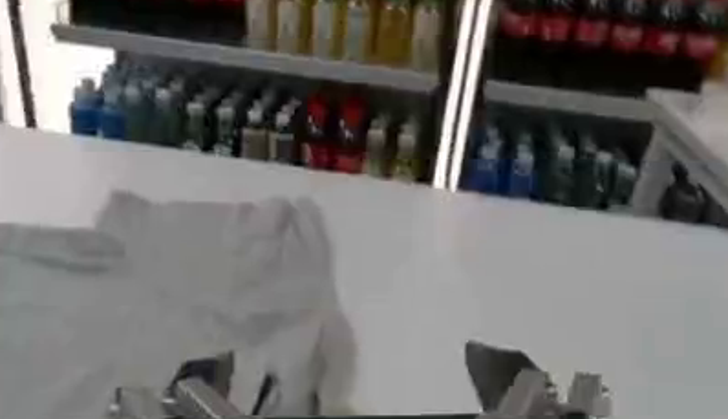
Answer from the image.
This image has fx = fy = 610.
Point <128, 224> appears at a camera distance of 479 millimetres.
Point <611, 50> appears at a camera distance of 1262 millimetres.
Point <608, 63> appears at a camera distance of 1283 millimetres.
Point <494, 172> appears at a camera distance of 1355 millimetres.
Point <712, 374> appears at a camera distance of 398 millimetres.
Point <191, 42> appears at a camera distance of 1330 millimetres.
